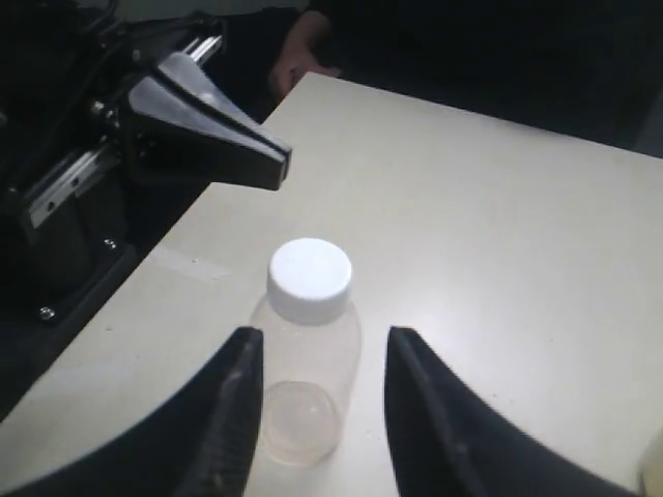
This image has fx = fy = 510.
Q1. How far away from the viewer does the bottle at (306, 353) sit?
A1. 23.9 cm

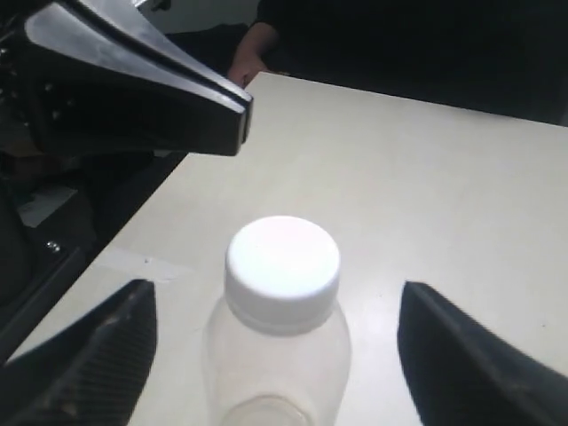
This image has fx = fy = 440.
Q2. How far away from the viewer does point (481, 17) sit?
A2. 54.4 cm

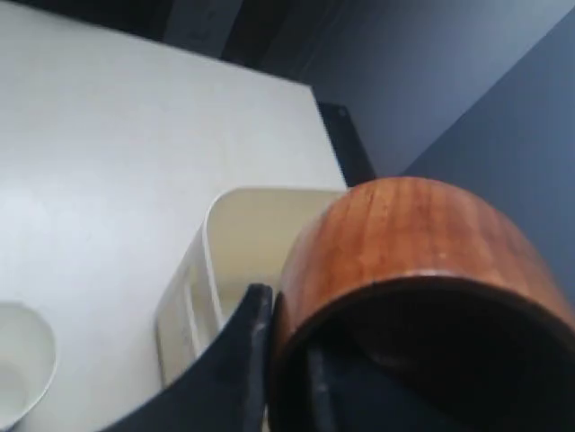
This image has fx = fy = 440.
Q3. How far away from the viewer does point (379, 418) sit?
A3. 6.2 cm

